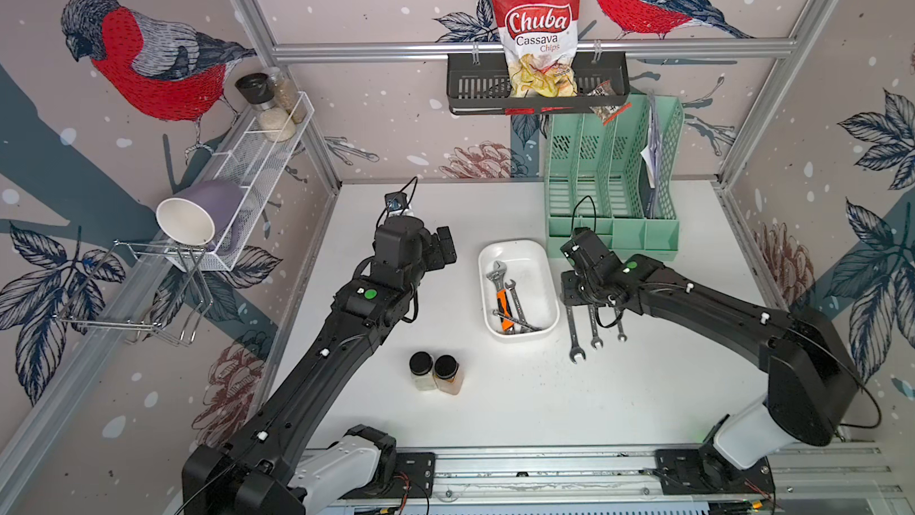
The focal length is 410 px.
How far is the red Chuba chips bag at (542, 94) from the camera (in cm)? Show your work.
Edge pixels: (510, 95), (575, 94)
Physical span ≈ 14.4 cm
Span in the image = √((575 − 510)² + (95 − 94)²) = 65 px
Distance from the camera = focal length × physical span ÷ span in the image = 410 × 14.4 ÷ 65 = 90.8 cm
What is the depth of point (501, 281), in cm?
100.1
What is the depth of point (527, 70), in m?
0.876
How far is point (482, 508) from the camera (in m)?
0.726
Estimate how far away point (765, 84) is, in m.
1.030
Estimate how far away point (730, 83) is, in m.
1.072
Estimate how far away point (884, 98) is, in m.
0.739
